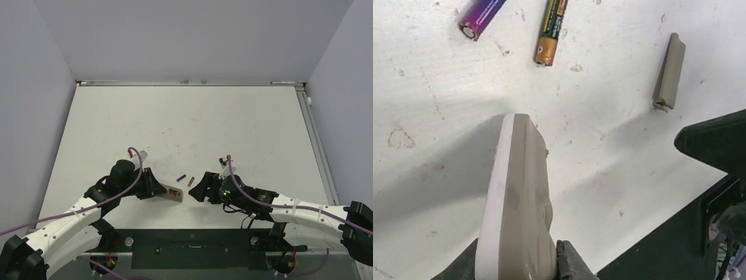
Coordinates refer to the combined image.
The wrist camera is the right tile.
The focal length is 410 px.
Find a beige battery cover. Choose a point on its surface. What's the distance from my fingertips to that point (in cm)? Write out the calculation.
Where the fingertips would meet: pixel (525, 247), depth ~ 14.9 cm
Beige battery cover: pixel (669, 71), depth ~ 31.6 cm
Forward = object depth - fingertip depth = 31.6 - 14.9 = 16.7 cm
Right of the fingertips ~ 10.5 cm
Down from the fingertips ~ -11.7 cm
Total distance = sqrt(forward**2 + right**2 + down**2) = sqrt(16.7**2 + 10.5**2 + (-11.7)**2) = 22.9 cm
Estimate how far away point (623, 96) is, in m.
0.292
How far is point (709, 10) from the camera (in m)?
0.350
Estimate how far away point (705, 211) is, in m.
0.434
